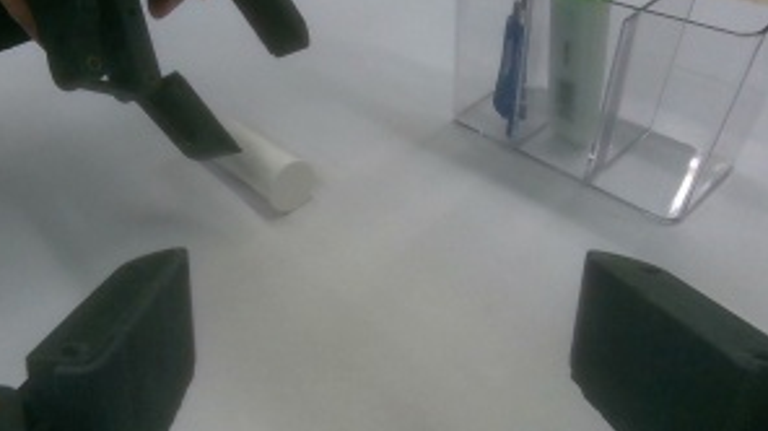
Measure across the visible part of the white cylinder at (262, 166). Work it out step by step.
True size ≈ 2.2 cm
Opposite edges: (251, 185), (276, 145)
Apparent size = √((276 - 251)² + (185 - 145)²) = 47 px
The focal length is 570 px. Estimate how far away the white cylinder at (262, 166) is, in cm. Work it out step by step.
Distance from the camera = focal length × true size / apparent size = 570 × 2.2 / 47 = 26.7 cm
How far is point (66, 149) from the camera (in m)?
0.337
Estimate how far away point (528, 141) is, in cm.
27.7
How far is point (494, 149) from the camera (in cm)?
29.1
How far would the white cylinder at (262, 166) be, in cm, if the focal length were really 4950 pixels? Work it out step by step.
Distance from the camera = focal length × true size / apparent size = 4950 × 2.2 / 47 = 231.7 cm
